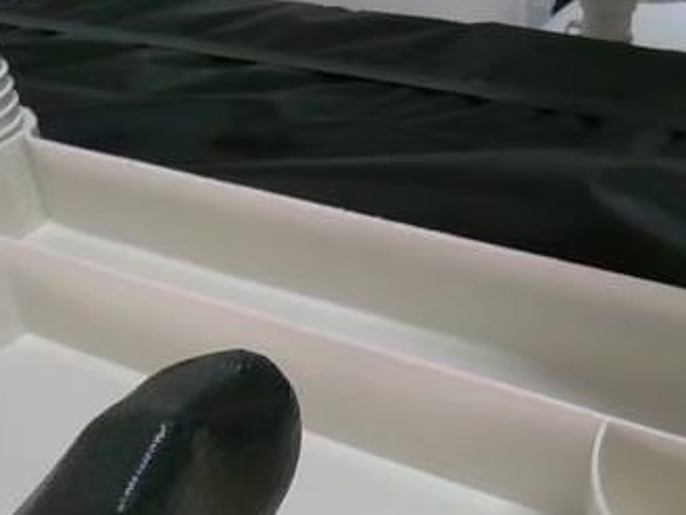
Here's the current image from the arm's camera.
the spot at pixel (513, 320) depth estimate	0.221 metres
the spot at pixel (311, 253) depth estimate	0.253 metres
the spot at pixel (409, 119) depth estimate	0.379 metres
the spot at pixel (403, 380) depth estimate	0.186 metres
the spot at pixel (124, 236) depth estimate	0.295 metres
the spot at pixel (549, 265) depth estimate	0.209 metres
